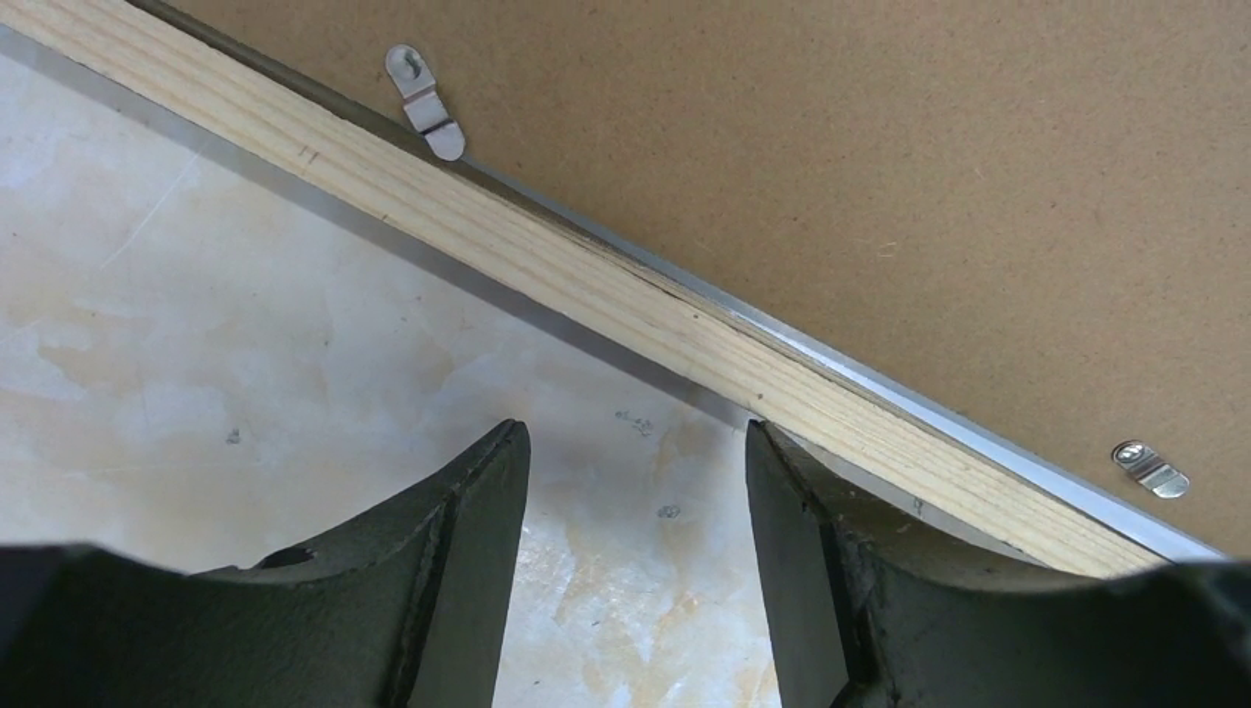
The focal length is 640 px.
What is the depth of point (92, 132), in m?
0.140
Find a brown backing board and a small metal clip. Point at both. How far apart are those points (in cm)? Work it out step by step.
Brown backing board: pixel (949, 177), depth ≈ 14.6 cm
Small metal clip: pixel (410, 74), depth ≈ 13.5 cm
Difference across the image ≈ 12.2 cm
Depth difference = 14.6 - 13.5 = 1.1 cm
Total distance = √(difference across the image² + depth difference²) = √(12.2² + 1.1²) = 12.2 cm
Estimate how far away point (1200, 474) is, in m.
0.165
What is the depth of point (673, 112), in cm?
13.9
